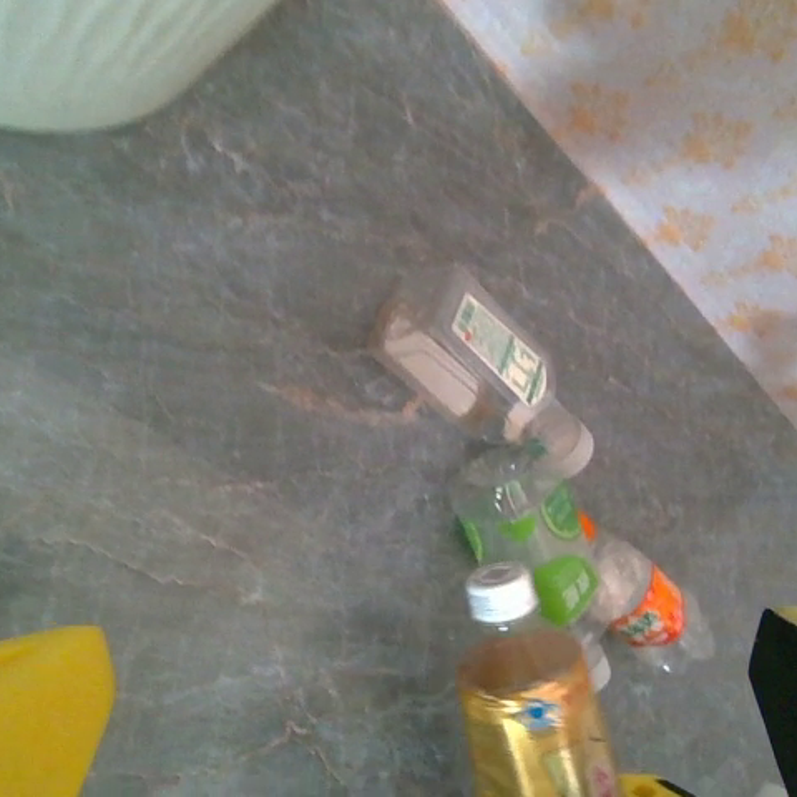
### If objects were handed over in order from the top of the image to the bottom, which of the green label seen at <537, 538> or the green-and-white label seen at <502, 351> would be handed over first? Answer in JSON.
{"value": "the green-and-white label"}

### Should I tell a person facing the camera to turn to their right from the green-and-white label seen at <502, 351> to find the orange label seen at <648, 606>? Answer in JSON.
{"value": "no"}

### Suppose the orange label seen at <648, 606> leans over sideways onto the green-and-white label seen at <502, 351>. Which side of the orange label seen at <648, 606> should be propped, left or right, camera's view? Answer in JSON.
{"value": "left"}

### Scanning this photo from top to bottom, which do you reach first, the orange label seen at <648, 606> or the green-and-white label seen at <502, 351>? Answer in JSON.
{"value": "the green-and-white label"}

